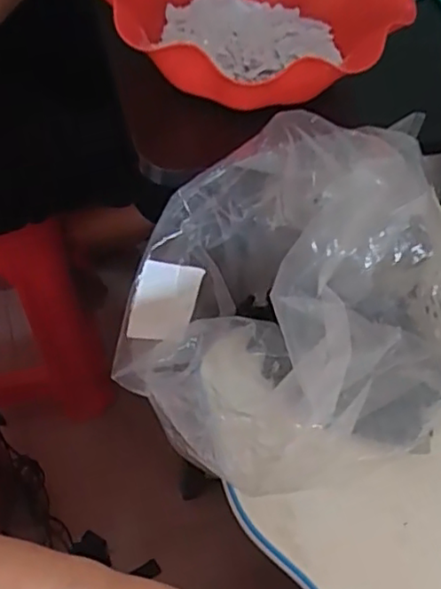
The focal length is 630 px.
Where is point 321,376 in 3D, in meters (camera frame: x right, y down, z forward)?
(0.056, 0.046, 0.350)

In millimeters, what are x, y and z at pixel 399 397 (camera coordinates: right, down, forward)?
(127, 74, 447)

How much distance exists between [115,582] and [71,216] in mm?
614

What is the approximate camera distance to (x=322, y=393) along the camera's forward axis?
13.82 inches

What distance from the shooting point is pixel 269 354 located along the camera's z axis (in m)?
0.460

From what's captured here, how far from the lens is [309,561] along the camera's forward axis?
0.406 m

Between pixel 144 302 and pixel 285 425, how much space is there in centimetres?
15.6

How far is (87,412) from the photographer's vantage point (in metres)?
1.244

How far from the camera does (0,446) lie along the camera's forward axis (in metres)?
0.857

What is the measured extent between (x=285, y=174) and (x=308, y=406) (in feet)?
0.525

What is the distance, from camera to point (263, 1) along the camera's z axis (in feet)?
1.990

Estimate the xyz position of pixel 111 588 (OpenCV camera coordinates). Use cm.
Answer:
(-4.8, 13.0, 26.8)

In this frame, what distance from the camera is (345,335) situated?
13.64 inches

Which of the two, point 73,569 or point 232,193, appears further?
point 232,193

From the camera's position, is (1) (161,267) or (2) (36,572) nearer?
(2) (36,572)

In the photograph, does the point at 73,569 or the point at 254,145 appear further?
the point at 254,145

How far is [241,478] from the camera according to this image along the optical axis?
375mm

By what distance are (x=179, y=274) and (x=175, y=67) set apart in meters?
0.141

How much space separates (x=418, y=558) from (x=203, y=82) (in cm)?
35.3

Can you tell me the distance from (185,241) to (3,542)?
0.252 metres

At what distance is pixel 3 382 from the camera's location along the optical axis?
1034mm
